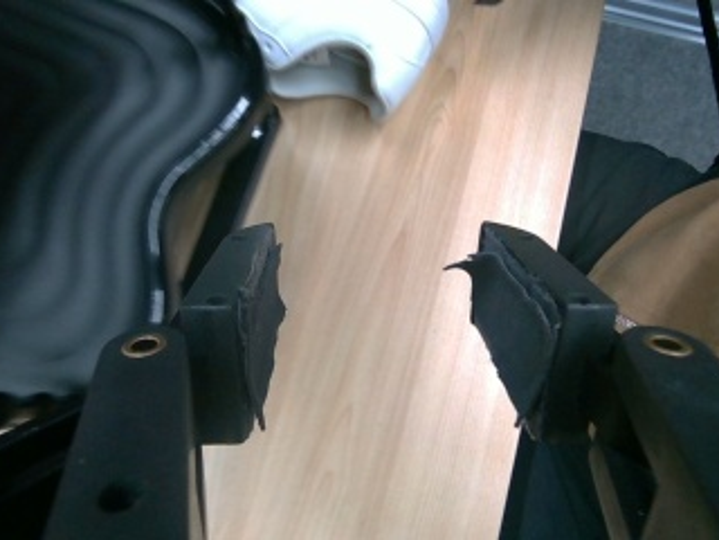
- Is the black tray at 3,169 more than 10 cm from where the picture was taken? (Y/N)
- Y
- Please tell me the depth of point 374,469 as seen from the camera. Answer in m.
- ~0.353 m
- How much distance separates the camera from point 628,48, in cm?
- ~109.5 cm
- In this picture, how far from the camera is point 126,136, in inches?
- ~11.8 in
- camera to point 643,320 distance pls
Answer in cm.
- ~39.6 cm
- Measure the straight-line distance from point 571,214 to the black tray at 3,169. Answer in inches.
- ~18.1 in
